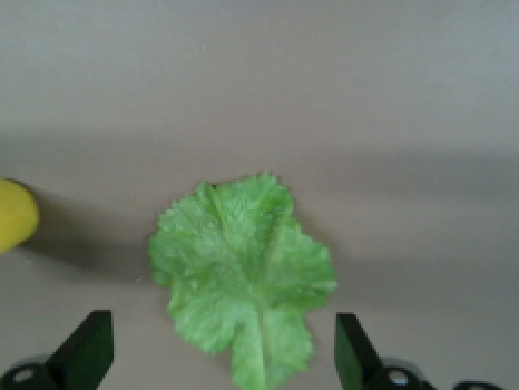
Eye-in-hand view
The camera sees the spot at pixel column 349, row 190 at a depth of 24.6 cm.
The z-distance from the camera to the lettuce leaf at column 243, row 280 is 25.5 cm.
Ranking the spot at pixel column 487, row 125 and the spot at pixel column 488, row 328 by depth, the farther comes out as the spot at pixel column 488, row 328.
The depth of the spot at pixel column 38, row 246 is 26.4 cm.
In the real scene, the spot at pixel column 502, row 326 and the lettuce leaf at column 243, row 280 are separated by 18.6 cm, point to point.
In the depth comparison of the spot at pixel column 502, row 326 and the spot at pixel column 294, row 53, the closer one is the spot at pixel column 294, row 53.
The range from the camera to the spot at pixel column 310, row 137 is 23.7 cm.
